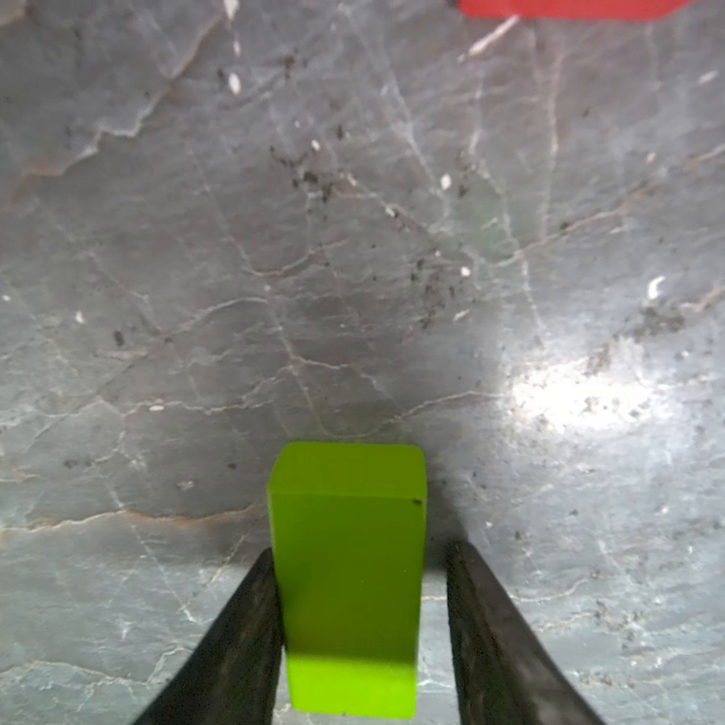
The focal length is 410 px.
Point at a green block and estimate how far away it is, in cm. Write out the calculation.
Position in the image: (345, 492)
Endpoints: (277, 577), (420, 582)
Span in the image = sqrt((420 - 277)^2 + (582 - 577)^2) = 143 px
Physical span: about 2.9 cm
Depth = focal length * physical span / span in the image = 410 * 2.9 / 143 = 8.3 cm
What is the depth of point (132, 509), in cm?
9.7
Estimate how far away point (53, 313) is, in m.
0.08
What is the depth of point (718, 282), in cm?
7.1
